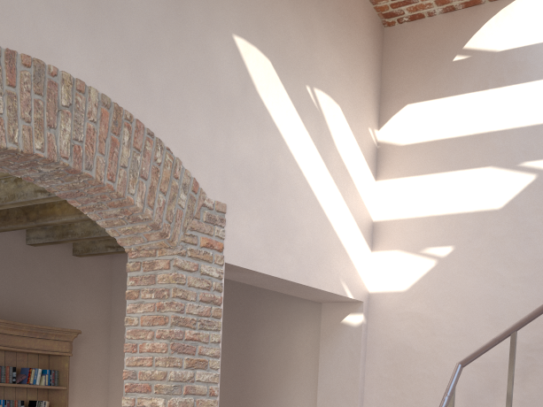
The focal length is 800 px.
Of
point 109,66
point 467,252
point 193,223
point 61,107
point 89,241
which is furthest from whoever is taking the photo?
point 89,241

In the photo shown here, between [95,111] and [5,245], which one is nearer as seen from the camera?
[95,111]

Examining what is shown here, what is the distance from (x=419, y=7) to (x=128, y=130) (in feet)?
10.2

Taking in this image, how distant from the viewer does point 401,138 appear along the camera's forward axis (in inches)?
264

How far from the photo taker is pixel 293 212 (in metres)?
5.72

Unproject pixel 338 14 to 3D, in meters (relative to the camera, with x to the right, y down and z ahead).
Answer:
(0.48, -1.27, 6.44)

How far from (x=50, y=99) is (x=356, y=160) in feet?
9.70

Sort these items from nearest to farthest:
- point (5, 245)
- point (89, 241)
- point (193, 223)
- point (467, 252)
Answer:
point (193, 223) → point (467, 252) → point (5, 245) → point (89, 241)

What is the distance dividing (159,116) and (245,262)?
1041mm

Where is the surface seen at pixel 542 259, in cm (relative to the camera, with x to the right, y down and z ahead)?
(191, 38, 583)

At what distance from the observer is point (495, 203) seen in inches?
242

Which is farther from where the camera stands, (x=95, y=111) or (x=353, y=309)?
(x=353, y=309)

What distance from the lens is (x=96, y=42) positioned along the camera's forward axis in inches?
173

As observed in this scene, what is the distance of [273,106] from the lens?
5.63 metres

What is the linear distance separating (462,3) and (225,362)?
3.36 meters

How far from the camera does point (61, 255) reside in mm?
7743

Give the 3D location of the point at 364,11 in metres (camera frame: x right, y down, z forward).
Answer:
(0.70, -1.36, 6.77)

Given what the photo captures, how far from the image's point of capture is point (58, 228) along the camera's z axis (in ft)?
23.7

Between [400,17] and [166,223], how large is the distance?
312 centimetres

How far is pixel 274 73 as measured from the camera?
5.68 metres

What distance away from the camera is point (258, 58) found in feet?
18.2

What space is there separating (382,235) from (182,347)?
250 cm

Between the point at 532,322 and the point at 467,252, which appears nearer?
the point at 532,322
